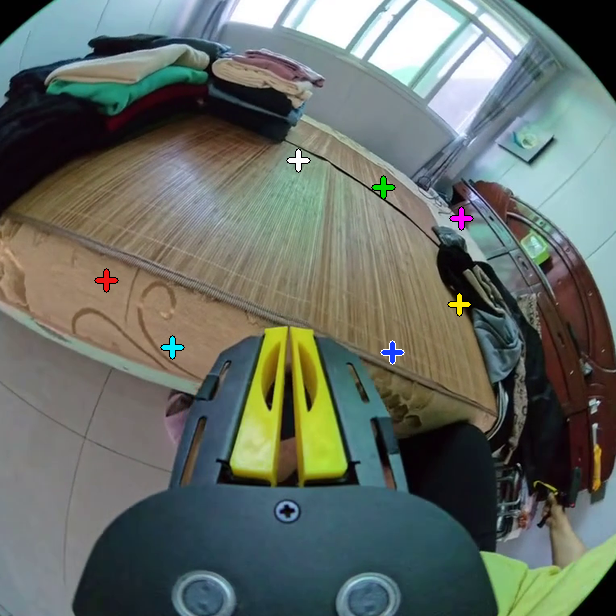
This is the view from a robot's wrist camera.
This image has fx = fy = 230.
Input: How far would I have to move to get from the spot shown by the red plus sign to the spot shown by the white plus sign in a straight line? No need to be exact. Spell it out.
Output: seven hundred eighty millimetres
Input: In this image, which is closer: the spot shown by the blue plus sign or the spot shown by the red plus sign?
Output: the spot shown by the red plus sign
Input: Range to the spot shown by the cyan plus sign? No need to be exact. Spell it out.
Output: three hundred fifteen millimetres
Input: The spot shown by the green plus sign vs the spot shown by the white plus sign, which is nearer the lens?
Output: the spot shown by the white plus sign
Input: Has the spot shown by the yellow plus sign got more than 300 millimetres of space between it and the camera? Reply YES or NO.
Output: YES
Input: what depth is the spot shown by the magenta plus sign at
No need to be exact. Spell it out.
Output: one thousand nine hundred twenty-eight millimetres
